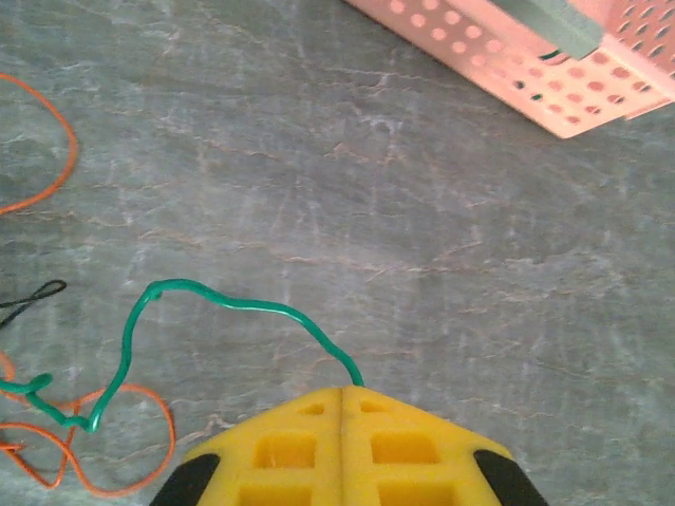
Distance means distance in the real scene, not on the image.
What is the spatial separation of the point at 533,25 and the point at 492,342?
0.175 m

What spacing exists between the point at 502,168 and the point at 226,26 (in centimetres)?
19.1

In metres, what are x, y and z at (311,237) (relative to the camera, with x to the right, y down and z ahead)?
(-0.015, -0.009, 0.231)

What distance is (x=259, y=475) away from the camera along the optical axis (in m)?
0.059

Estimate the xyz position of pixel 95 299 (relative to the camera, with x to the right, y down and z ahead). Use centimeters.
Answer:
(-11.7, 2.3, 20.0)

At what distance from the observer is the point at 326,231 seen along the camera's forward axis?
0.768 feet

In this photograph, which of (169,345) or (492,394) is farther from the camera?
(492,394)

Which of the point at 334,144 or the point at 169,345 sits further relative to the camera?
the point at 334,144

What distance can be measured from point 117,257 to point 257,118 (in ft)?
0.342

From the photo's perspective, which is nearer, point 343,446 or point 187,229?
point 343,446

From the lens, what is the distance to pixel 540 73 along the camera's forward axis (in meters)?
0.237

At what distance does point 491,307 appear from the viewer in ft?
0.839

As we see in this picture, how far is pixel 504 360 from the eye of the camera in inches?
9.97

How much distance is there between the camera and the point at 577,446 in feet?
0.850

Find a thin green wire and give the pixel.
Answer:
(213, 296)

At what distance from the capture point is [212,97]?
227 millimetres

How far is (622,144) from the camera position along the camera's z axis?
30.1 cm

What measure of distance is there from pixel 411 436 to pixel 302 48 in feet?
0.768
